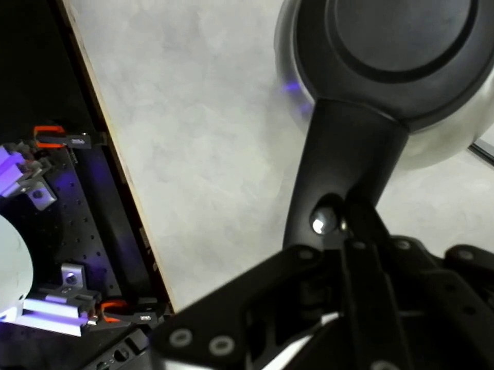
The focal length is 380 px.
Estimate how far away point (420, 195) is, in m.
0.386
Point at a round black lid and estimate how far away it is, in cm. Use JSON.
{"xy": [398, 55], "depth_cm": 15.2}
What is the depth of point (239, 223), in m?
0.437
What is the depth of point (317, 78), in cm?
16.7
